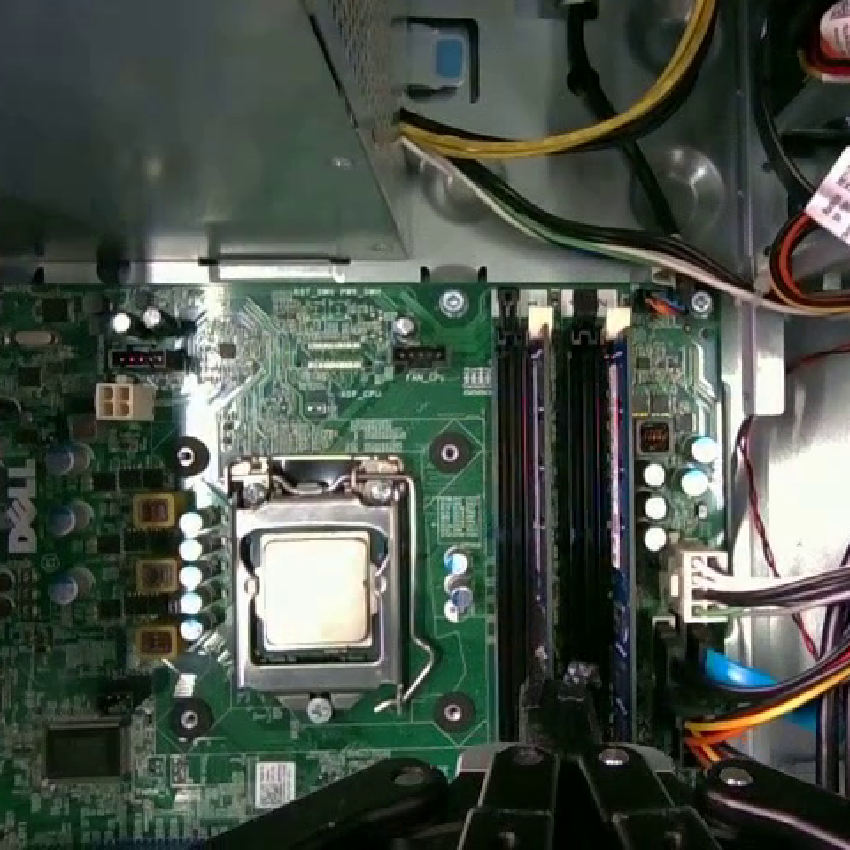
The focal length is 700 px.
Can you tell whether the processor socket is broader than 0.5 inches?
yes
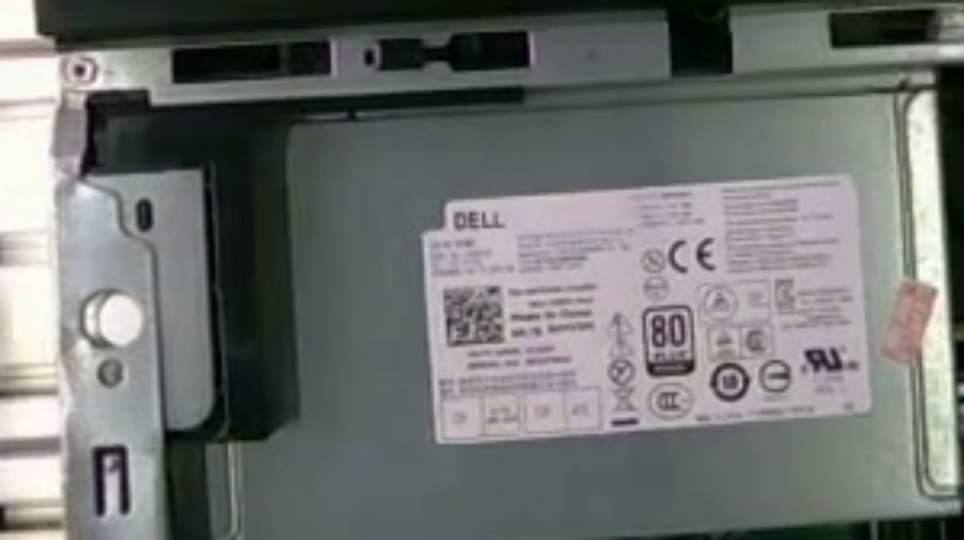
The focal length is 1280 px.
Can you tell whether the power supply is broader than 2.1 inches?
yes
